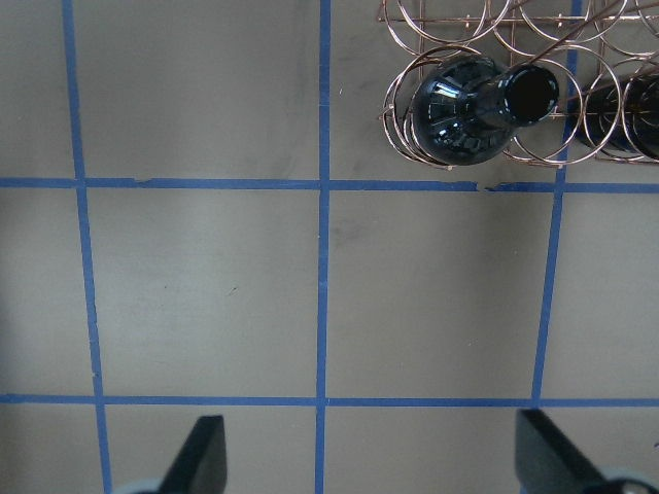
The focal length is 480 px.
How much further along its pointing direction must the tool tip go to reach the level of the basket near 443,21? Approximately 0.309 metres
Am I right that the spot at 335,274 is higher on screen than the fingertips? Yes
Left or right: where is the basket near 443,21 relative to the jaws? Right
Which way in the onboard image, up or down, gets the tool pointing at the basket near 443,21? Up
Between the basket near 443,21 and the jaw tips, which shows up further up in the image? The basket near 443,21
